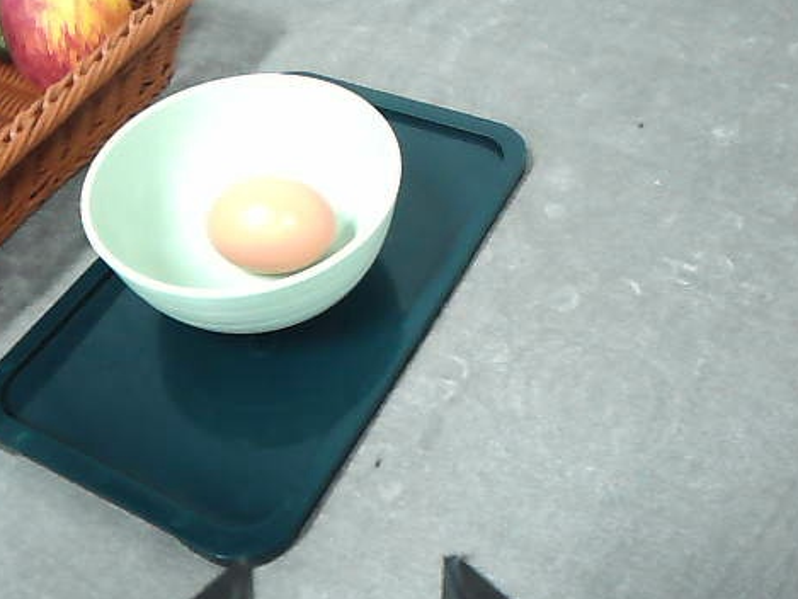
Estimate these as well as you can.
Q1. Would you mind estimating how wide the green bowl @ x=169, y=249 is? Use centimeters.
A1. 12.7 centimeters

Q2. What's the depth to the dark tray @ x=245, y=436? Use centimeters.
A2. 31.9 centimeters

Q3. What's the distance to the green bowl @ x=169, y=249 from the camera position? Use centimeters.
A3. 35.6 centimeters

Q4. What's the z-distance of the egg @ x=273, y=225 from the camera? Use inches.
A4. 13.1 inches

